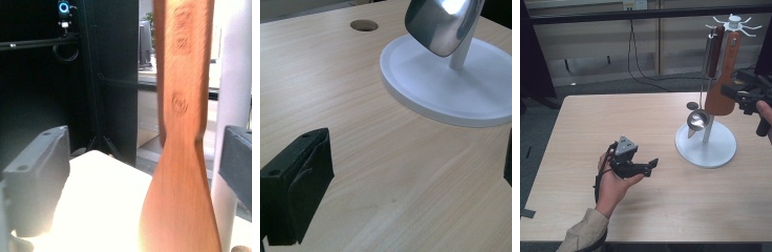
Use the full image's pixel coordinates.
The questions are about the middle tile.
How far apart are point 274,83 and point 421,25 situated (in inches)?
7.21

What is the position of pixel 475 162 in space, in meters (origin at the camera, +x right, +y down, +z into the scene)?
(0.086, 0.035, 0.214)

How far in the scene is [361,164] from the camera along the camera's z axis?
0.207m

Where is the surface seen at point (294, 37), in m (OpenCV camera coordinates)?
(-0.141, -0.137, 0.357)

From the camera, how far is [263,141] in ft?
0.717

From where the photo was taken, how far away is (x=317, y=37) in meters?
0.361

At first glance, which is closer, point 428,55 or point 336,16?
point 428,55

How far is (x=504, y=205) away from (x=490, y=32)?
35.6 centimetres

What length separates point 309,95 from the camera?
0.267 meters

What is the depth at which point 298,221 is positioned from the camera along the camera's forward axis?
7.0 cm

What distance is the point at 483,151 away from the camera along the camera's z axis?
0.224m

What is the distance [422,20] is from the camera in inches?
9.39

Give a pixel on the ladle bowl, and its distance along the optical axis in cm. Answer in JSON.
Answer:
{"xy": [442, 21], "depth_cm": 22.1}

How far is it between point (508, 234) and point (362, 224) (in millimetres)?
112

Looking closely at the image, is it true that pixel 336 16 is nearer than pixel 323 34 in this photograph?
No

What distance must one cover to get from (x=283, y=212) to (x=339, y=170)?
13.7 cm

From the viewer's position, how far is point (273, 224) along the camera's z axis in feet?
0.218

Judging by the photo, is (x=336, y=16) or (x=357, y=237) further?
(x=336, y=16)
